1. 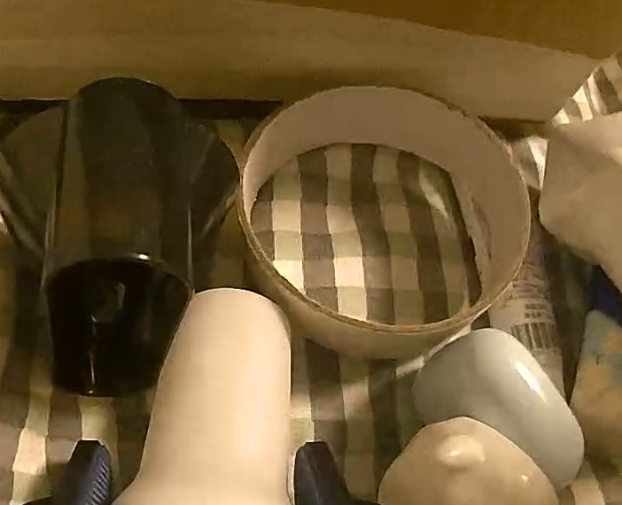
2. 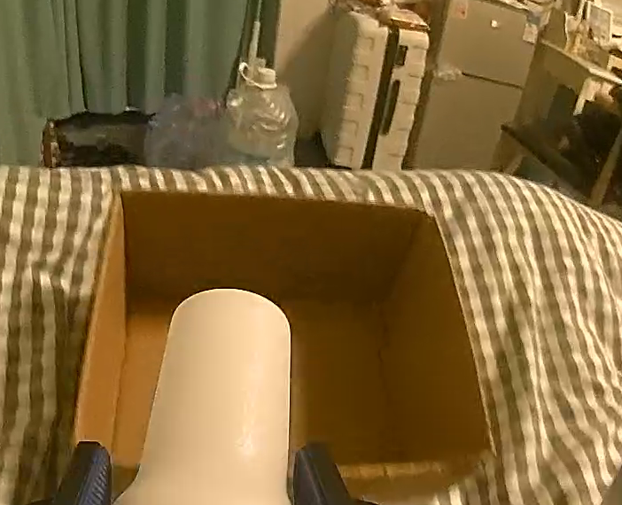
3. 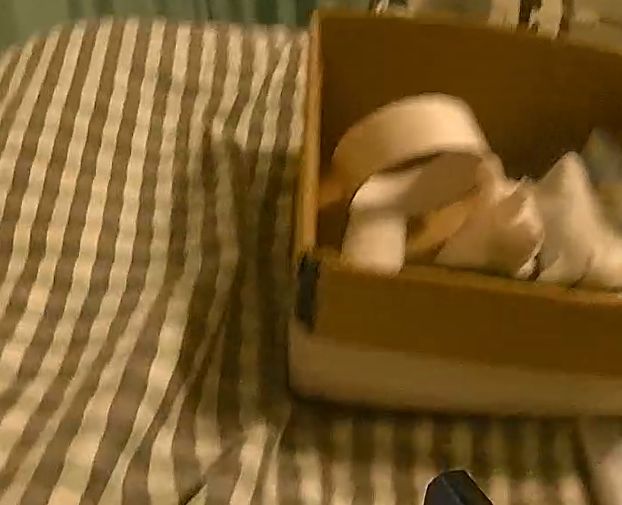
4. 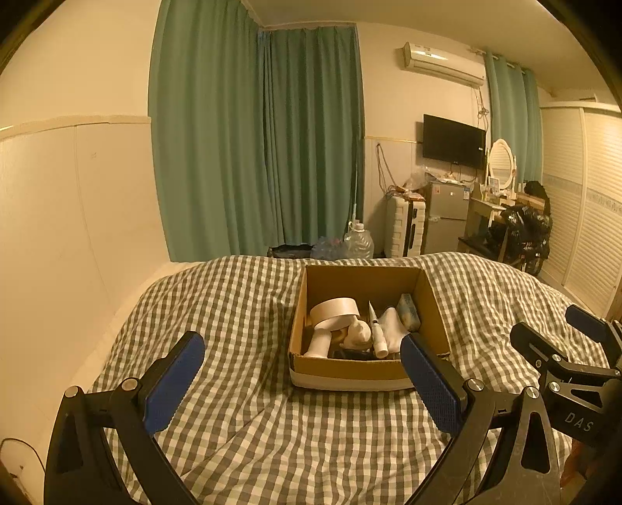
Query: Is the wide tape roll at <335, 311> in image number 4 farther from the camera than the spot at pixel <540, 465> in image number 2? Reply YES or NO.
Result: YES
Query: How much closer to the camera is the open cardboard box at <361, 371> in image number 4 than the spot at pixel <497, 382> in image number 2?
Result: 102 mm
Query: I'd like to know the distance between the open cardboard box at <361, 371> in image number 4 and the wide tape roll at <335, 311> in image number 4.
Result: ~131 mm
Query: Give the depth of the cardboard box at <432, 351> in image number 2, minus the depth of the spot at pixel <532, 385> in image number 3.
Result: 142 mm
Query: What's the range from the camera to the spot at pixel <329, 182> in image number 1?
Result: ~179 mm
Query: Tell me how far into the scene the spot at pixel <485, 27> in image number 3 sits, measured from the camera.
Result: ~287 mm
